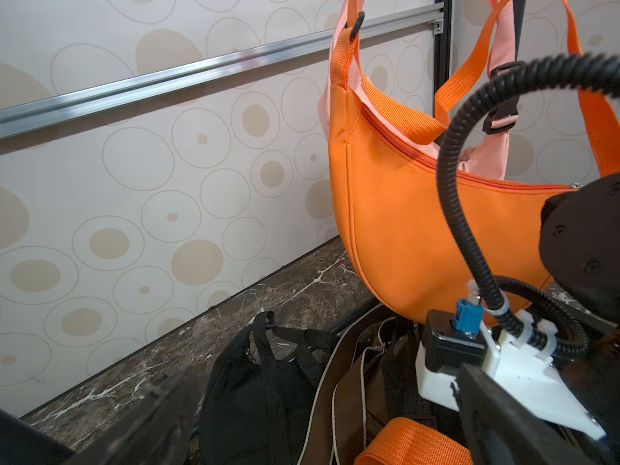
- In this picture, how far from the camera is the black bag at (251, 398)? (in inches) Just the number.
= 14.9
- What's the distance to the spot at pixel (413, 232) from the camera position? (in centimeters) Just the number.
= 24.9
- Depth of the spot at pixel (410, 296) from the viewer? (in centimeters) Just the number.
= 26.4
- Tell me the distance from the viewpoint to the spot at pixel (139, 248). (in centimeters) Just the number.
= 53.9
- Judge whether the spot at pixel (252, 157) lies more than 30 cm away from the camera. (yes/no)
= Yes
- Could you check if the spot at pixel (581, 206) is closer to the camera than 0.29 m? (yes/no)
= Yes
